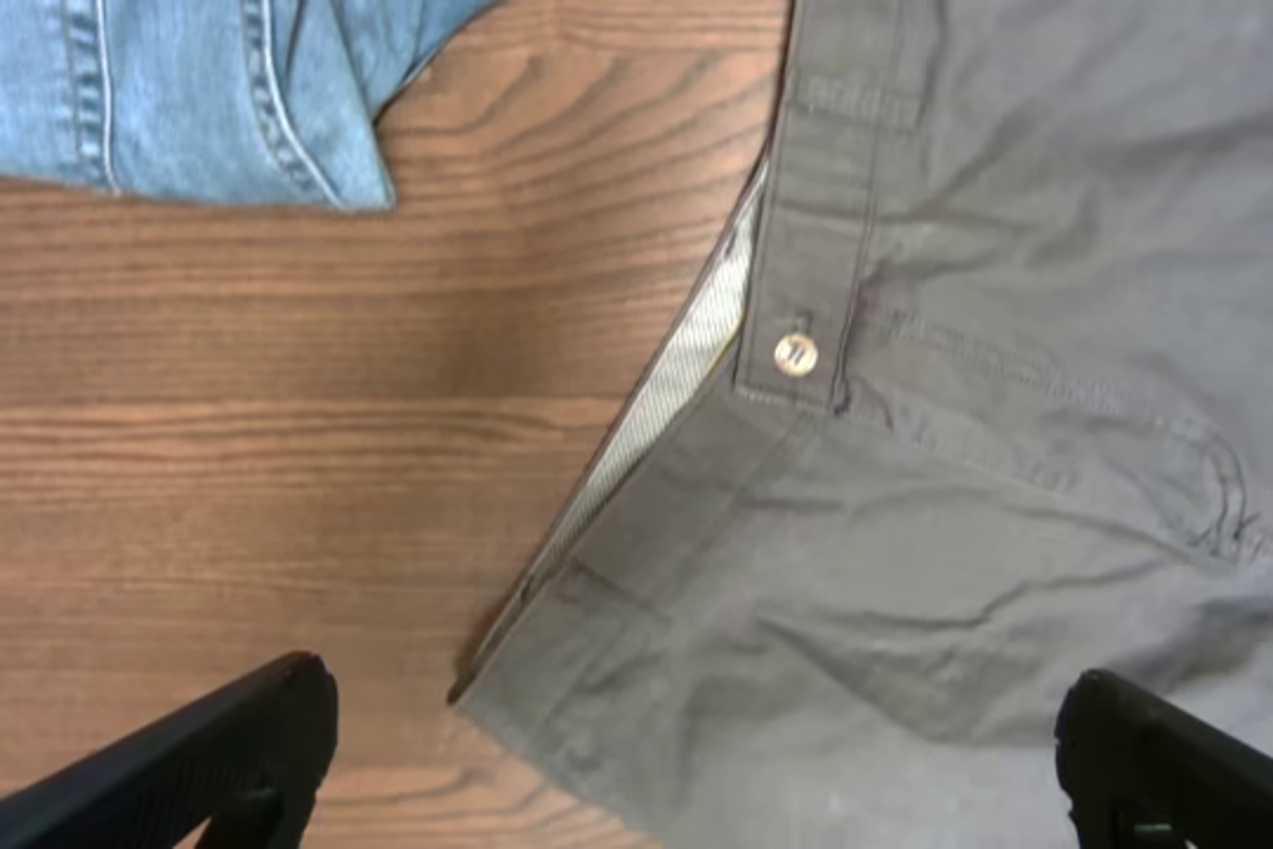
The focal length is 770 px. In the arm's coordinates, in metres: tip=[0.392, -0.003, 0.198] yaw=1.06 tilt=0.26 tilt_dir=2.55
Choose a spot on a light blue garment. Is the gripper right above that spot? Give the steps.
Light blue garment: pixel (168, 97)
Spot straight below the gripper: (689, 410)
Offset right in the image ≈ -0.164 m
Offset up in the image ≈ 0.104 m
Image right, in the arm's axes = (cos(yaw), sin(yaw)) = (cos(1.06), sin(1.06)) = (0.489, 0.872)
Image up, in the arm's axes = (-sin(yaw), cos(yaw)) = (-0.872, 0.489)
Move = offset right * image right + offset up * image up = -0.164 * (0.489, 0.872) + 0.104 * (-0.872, 0.489) = (-0.171, -0.092) m
Goal = tip + move = (0.392, -0.003) + (-0.171, -0.092) = (0.221, -0.095) m
Distance to move = sqrt((-0.171)^2 + (-0.092)^2) = 0.194 m
Lined up (within 0.02 m)? 0.194 >= 0.02, so no
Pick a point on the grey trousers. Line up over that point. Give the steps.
Grey trousers: pixel (1054, 449)
Spot straight below the gripper: (689, 410)
Offset right in the image ≈ 0.145 m
Offset up in the image ≈ -0.014 m
Image right, in the arm's axes = (cos(yaw), sin(yaw)) = (cos(1.06), sin(1.06)) = (0.489, 0.872)
Image up, in the arm's axes = (-sin(yaw), cos(yaw)) = (-0.872, 0.489)
Move = offset right * image right + offset up * image up = 0.145 * (0.489, 0.872) + (-0.014) * (-0.872, 0.489) = (0.083, 0.120) m
Goal = tip + move = (0.392, -0.003) + (0.083, 0.120) = (0.475, 0.117) m
Distance to move = sqrt(0.083^2 + 0.120^2) = 0.146 m
Lined up before moving (within 0.02 m)? 0.146 >= 0.02, so no
